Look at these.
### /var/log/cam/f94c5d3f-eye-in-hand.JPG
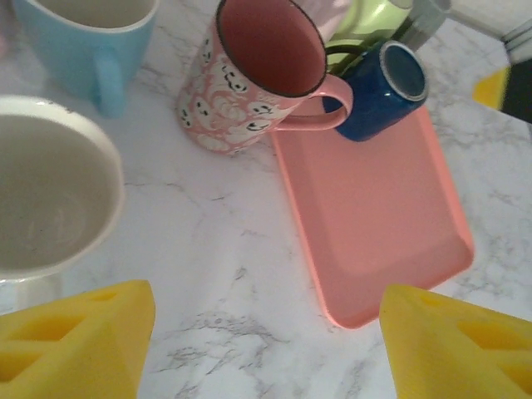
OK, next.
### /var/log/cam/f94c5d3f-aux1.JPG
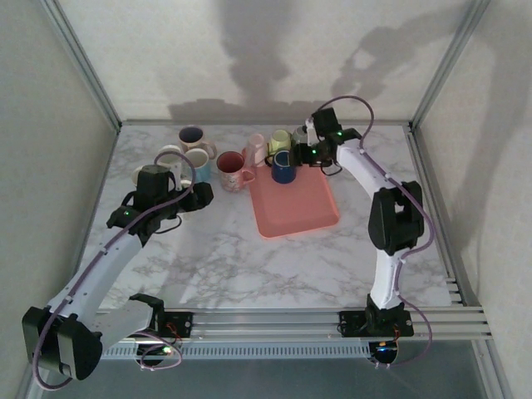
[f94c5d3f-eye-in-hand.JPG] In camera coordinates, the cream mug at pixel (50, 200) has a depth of 236 millimetres.
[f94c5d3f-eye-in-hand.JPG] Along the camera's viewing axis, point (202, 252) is 283 millimetres out.
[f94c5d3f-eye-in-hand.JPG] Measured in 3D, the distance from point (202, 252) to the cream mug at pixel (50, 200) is 122 millimetres.
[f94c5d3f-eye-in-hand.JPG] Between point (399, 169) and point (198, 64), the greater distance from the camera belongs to point (399, 169).
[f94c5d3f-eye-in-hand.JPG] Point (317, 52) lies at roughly 247 millimetres from the camera.
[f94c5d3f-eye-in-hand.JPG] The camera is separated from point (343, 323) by 325 millimetres.
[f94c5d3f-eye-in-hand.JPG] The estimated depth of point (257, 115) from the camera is 236 millimetres.
